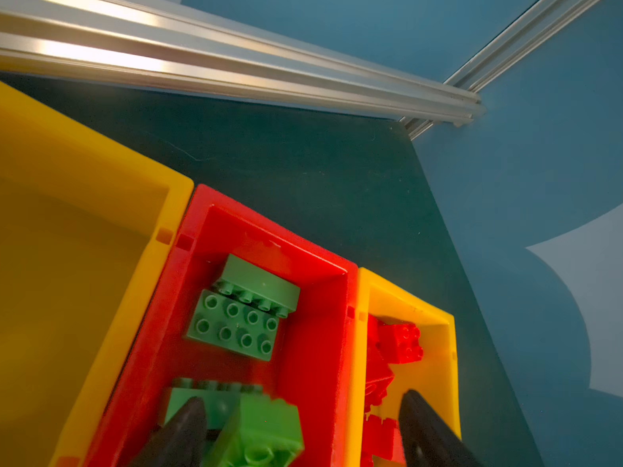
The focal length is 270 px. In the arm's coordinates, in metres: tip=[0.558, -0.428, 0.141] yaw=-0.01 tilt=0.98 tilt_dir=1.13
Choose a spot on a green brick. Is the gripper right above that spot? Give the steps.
Green brick: at (221, 395)
Where the gripper would land: (222, 393)
Gap right in the picture ≈ 0.000 m
Gap up in the picture ≈ -0.001 m
Picture right, in the arm's axes = (cos(yaw), sin(yaw)) = (cos(-0.01), sin(-0.01)) = (1.000, -0.010)
Picture up, in the arm's axes = (-sin(yaw), cos(yaw)) = (0.010, 1.000)
Move = gap right * picture right + gap up * picture up = 0.000 * (1.000, -0.010) + (-0.001) * (0.010, 1.000) = (0.000, -0.001) m
Target = tip + move = (0.558, -0.428) + (0.000, -0.001) = (0.558, -0.429) m
Length of the move = sqrt(0.000^2 + (-0.001)^2) = 0.001 m
Lined up (within 0.02 m)? 0.001 < 0.02, so yes
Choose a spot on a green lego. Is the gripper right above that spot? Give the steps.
Green lego: at (245, 283)
Where the gripper would land: (222, 393)
Gap right in the picture ≈ 0.011 m
Gap up in the picture ≈ 0.065 m
Picture right, in the arm's axes = (cos(yaw), sin(yaw)) = (cos(-0.01), sin(-0.01)) = (1.000, -0.010)
Picture up, in the arm's axes = (-sin(yaw), cos(yaw)) = (0.010, 1.000)
Move = gap right * picture right + gap up * picture up = 0.011 * (1.000, -0.010) + 0.065 * (0.010, 1.000) = (0.012, 0.065) m
Target = tip + move = (0.558, -0.428) + (0.012, 0.065) = (0.570, -0.363) m
Length of the move = sqrt(0.012^2 + 0.065^2) = 0.066 m
Lined up (within 0.02 m)? 0.066 >= 0.02, so no
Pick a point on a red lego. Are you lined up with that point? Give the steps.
Red lego: at (401, 349)
Where the gripper would land: (222, 393)
Gap right in the picture ≈ 0.149 m
Gap up in the picture ≈ 0.026 m
Picture right, in the arm's axes = (cos(yaw), sin(yaw)) = (cos(-0.01), sin(-0.01)) = (1.000, -0.010)
Picture up, in the arm's axes = (-sin(yaw), cos(yaw)) = (0.010, 1.000)
Move = gap right * picture right + gap up * picture up = 0.149 * (1.000, -0.010) + 0.026 * (0.010, 1.000) = (0.149, 0.025) m
Target = tip + move = (0.558, -0.428) + (0.149, 0.025) = (0.707, -0.403) m
Length of the move = sqrt(0.149^2 + 0.025^2) = 0.151 m
Lined up (within 0.02 m)? 0.151 >= 0.02, so no
